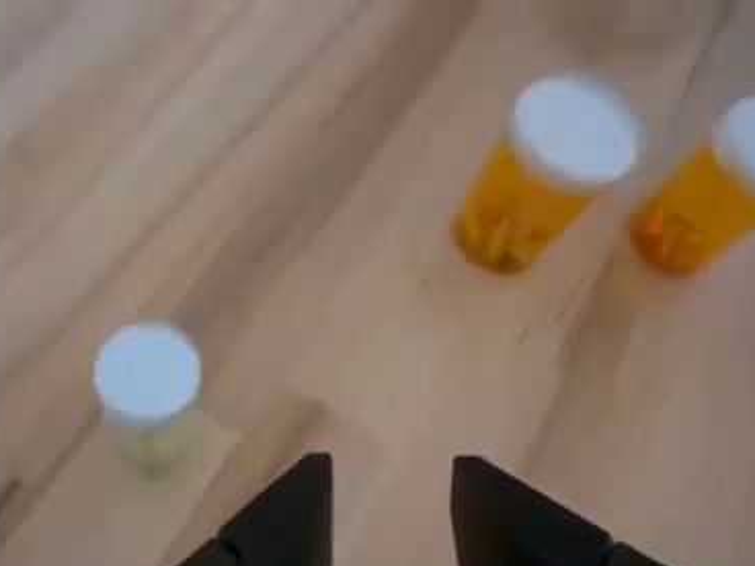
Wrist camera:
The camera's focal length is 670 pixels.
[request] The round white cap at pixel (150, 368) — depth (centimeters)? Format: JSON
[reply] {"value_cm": 17.0}
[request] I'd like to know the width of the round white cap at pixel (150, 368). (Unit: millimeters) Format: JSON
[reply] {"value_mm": 26}
